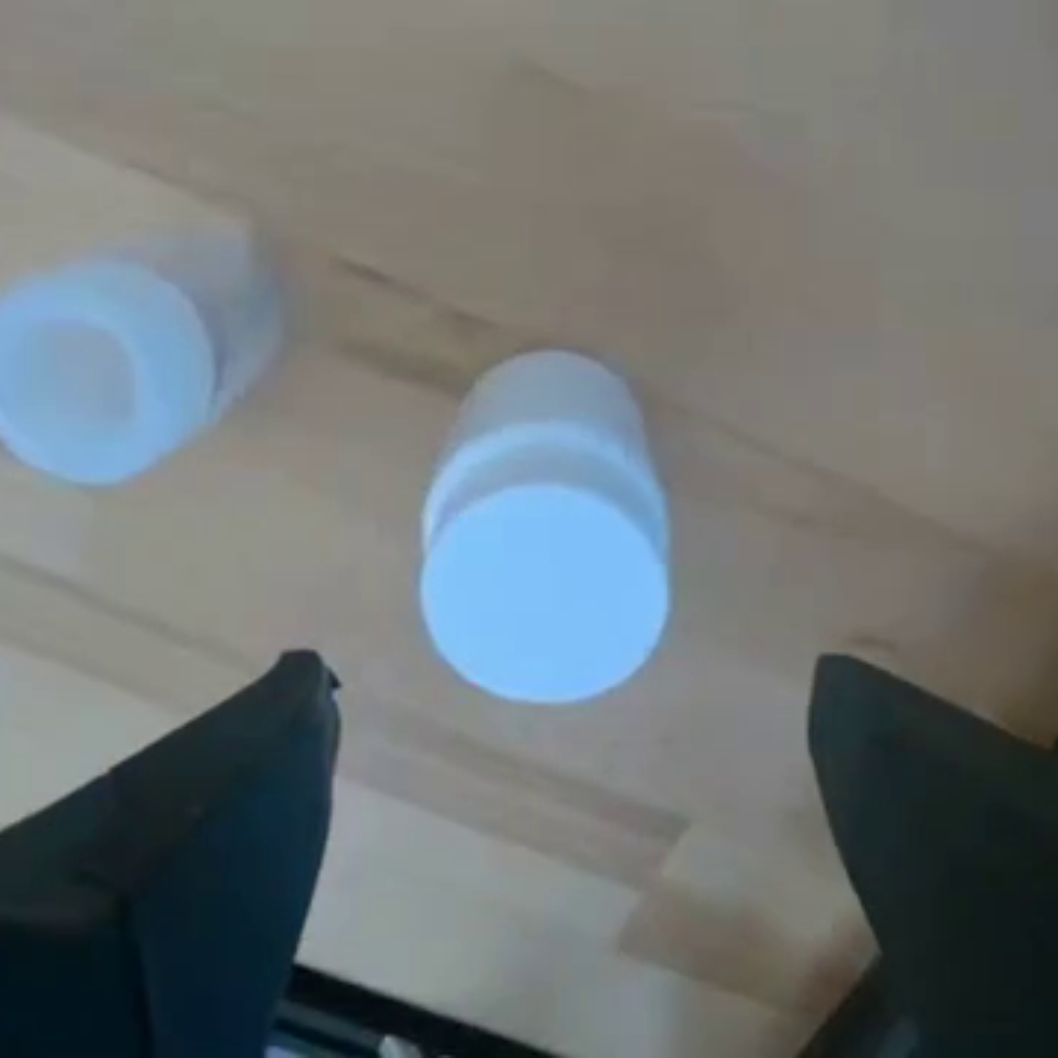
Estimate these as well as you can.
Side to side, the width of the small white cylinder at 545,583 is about 33mm.
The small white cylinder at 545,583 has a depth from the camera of 127mm.
